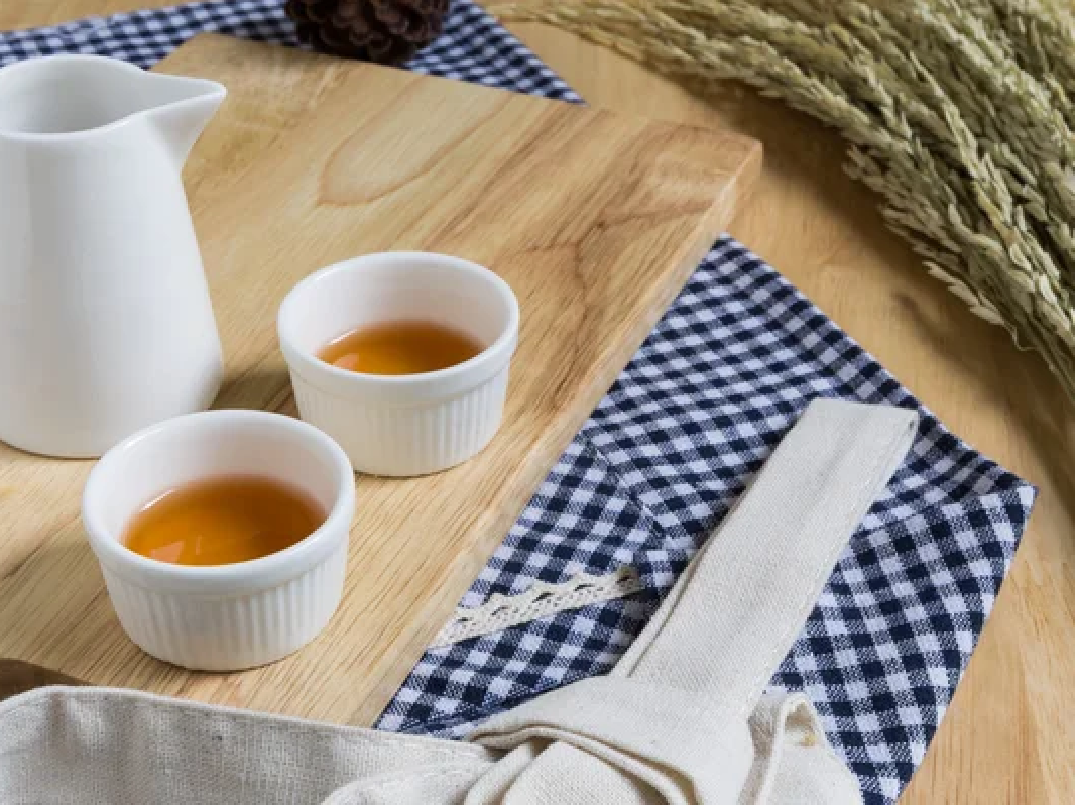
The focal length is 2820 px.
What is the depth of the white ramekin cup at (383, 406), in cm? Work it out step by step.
Edges: (277, 336), (518, 336)
Actual size: about 6.4 cm
Size in the image = 518 - 277 = 241 px
Distance from the camera = focal length * actual size / size in the image = 2820 * 6.4 / 241 = 74.9 cm
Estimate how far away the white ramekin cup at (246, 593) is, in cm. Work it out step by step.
Edges: (80, 512), (354, 512)
Actual size: about 6.8 cm
Size in the image = 354 - 80 = 274 px
Distance from the camera = focal length * actual size / size in the image = 2820 * 6.8 / 274 = 70.0 cm
